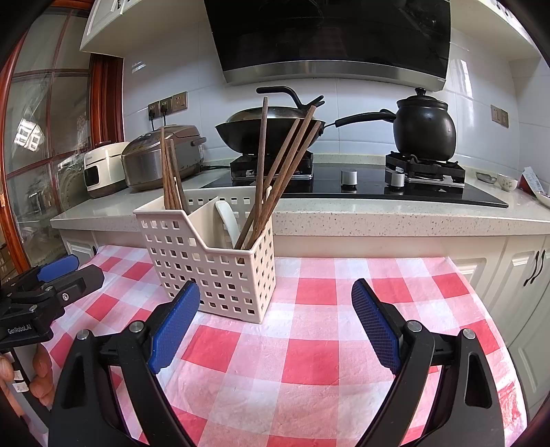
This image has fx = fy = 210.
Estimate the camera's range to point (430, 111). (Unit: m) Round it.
0.40 m
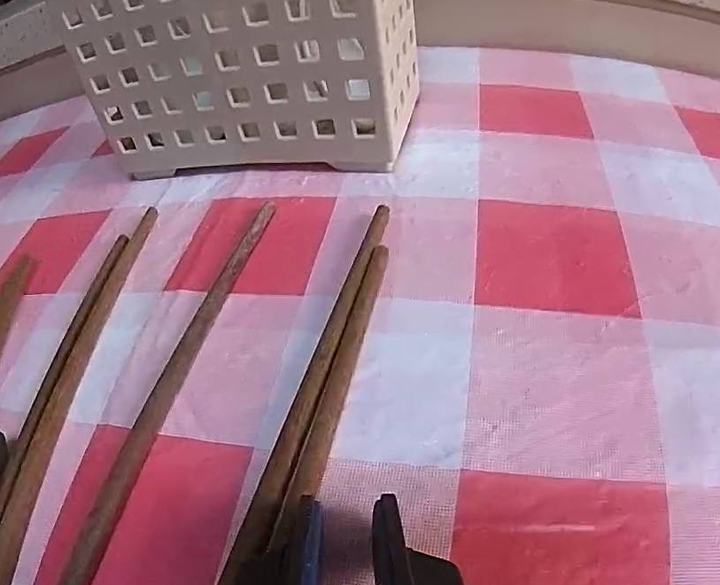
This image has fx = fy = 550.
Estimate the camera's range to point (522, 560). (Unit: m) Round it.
0.11 m
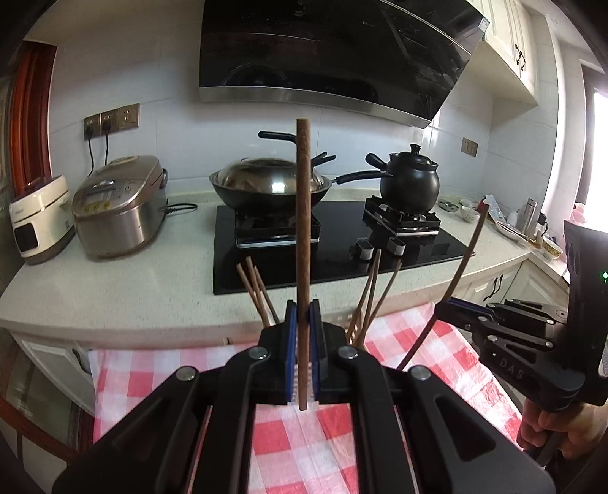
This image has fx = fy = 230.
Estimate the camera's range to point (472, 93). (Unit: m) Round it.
0.87 m
